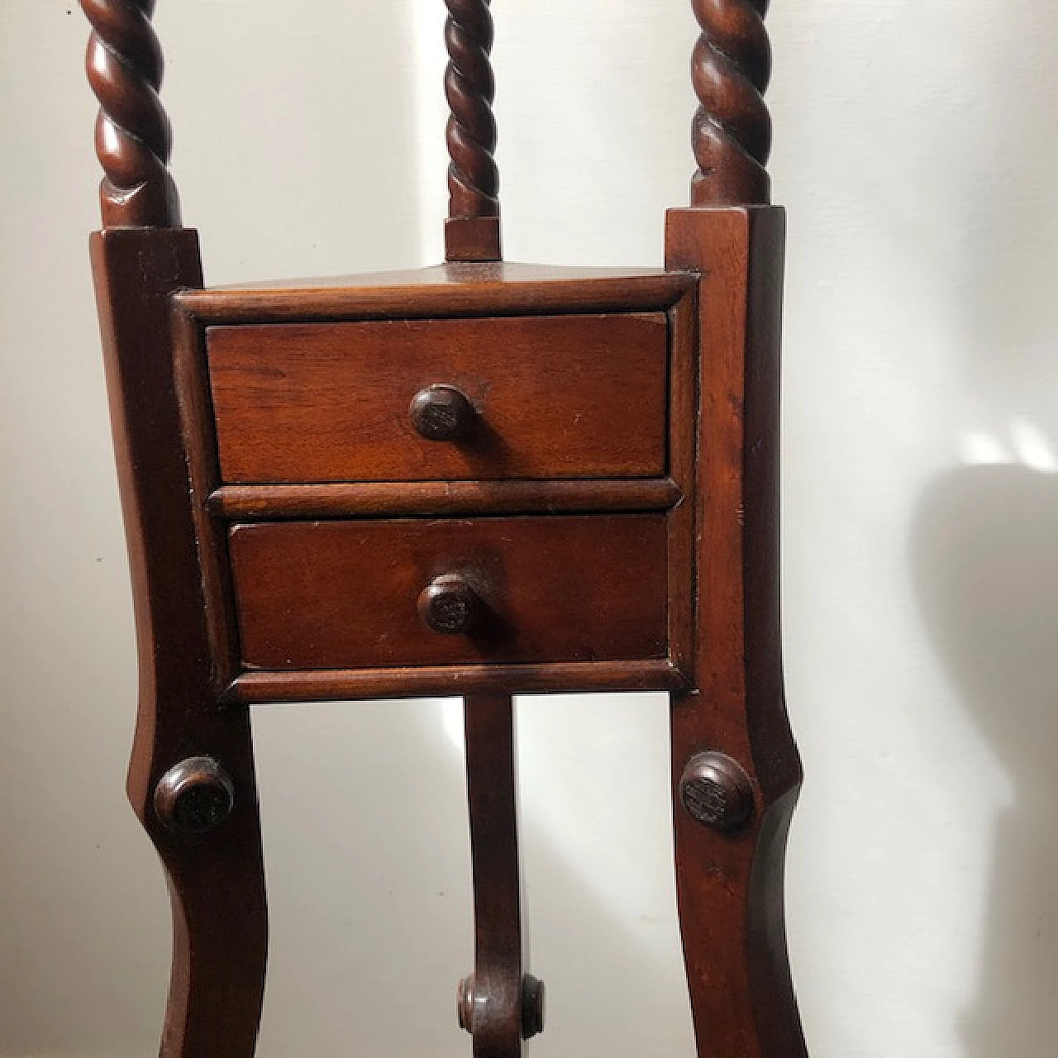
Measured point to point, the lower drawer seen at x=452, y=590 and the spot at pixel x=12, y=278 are 0.44m apart.
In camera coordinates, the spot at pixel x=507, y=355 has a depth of 0.61m.
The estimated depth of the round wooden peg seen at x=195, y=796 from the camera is 0.63m.
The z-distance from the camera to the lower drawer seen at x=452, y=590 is 0.62m.
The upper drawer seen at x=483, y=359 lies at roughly 0.61m from the camera.
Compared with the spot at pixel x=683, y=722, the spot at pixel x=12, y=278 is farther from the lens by 0.30m.
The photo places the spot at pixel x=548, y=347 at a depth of 0.61m.
